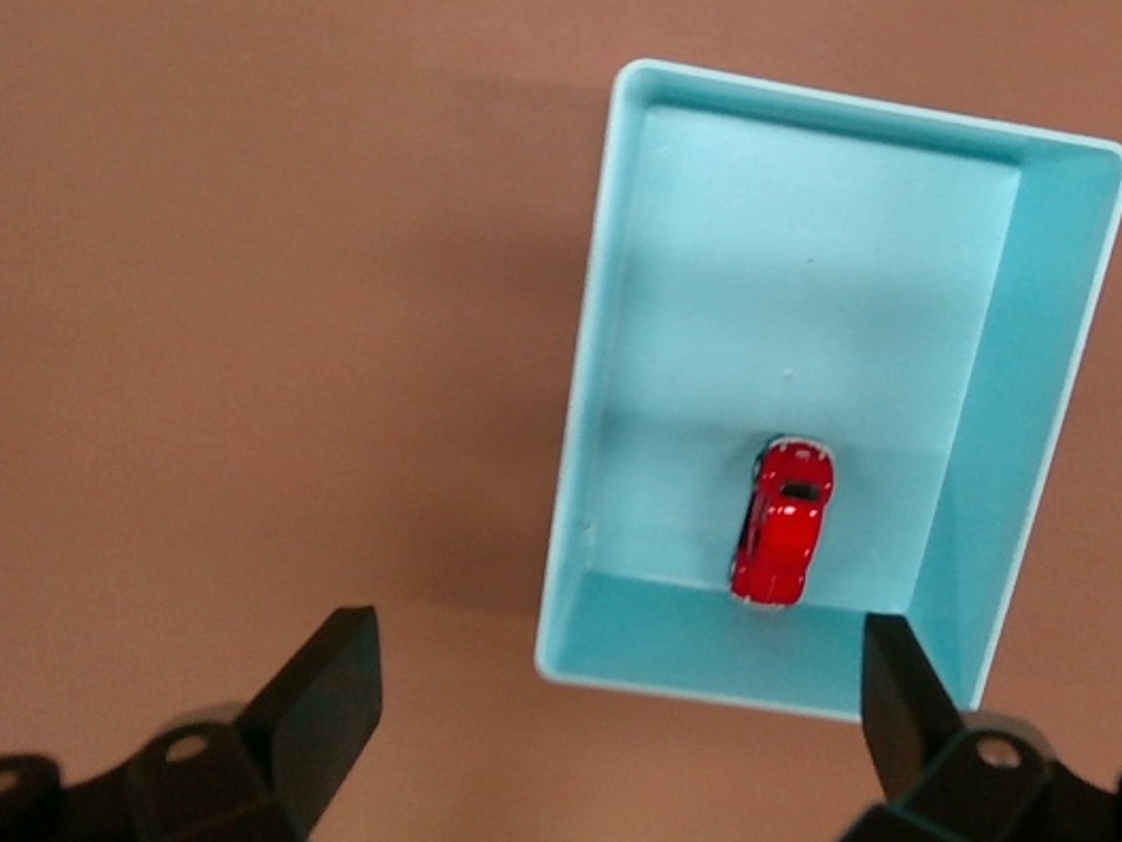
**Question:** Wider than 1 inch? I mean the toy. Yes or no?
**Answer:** yes

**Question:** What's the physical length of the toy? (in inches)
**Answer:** 4

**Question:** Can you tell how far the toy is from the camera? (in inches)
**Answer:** 19

